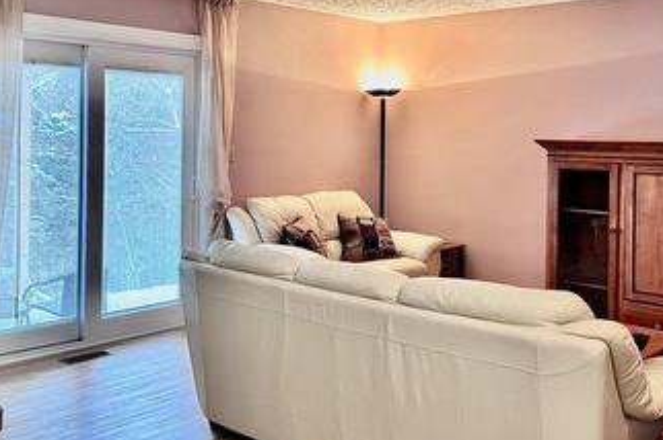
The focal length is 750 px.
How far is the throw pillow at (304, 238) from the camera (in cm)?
533.6
